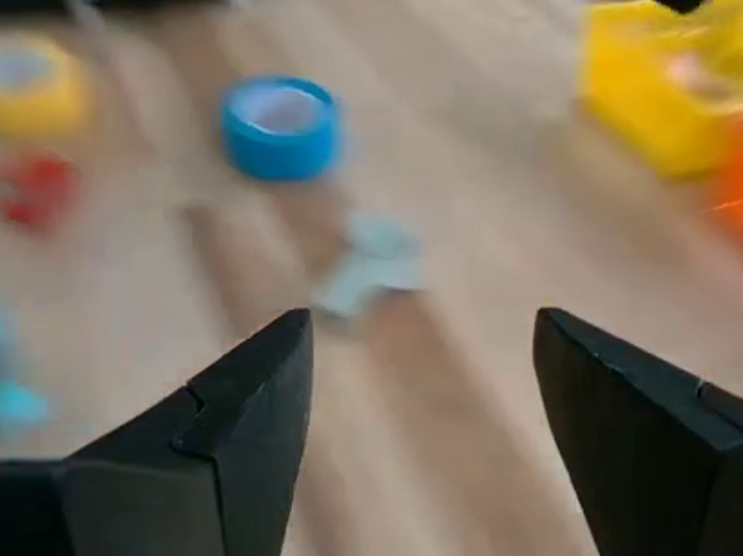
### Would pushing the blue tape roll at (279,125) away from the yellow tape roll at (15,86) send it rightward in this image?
Yes.

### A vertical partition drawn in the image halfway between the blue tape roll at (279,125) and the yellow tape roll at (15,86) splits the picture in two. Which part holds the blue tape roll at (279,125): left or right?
Right.

